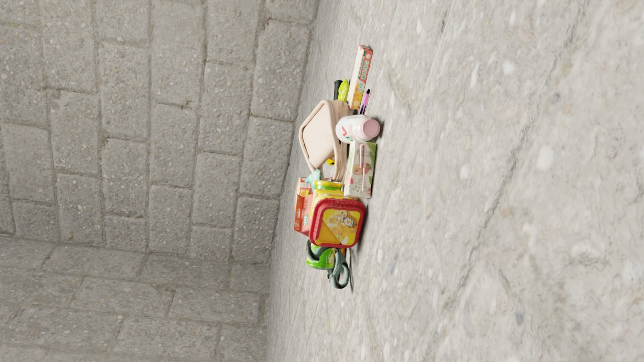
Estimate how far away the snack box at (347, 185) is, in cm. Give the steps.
Endpoints: (345, 171), (351, 198)
Real size ≈ 6.8 cm
Apparent size = √((351 − 345)² + (198 − 171)²) = 28 px
Focal length ≈ 460 px
Distance from the camera = focal length × real size / apparent size = 460 × 6.8 / 28 = 111.7 cm
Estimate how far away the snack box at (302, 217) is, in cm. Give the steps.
Endpoints: (309, 194), (305, 235)
Real size ≈ 11.8 cm
Apparent size = √((309 − 305)² + (235 − 194)²) = 41 px
Distance from the camera = focal length × real size / apparent size = 460 × 11.8 / 41 = 132.4 cm
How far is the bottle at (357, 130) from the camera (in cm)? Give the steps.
Endpoints: (335, 131), (380, 125)
Real size ≈ 10.3 cm
Apparent size = √((380 − 335)² + (131 − 125)²) = 45 px
Distance from the camera = focal length × real size / apparent size = 460 × 10.3 / 45 = 105.3 cm
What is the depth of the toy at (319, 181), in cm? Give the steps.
Endpoints: (304, 181), (337, 181)
Real size ≈ 8.8 cm
Apparent size = 337 − 304 = 33 px
Distance from the camera = focal length × real size / apparent size = 460 × 8.8 / 33 = 122.7 cm
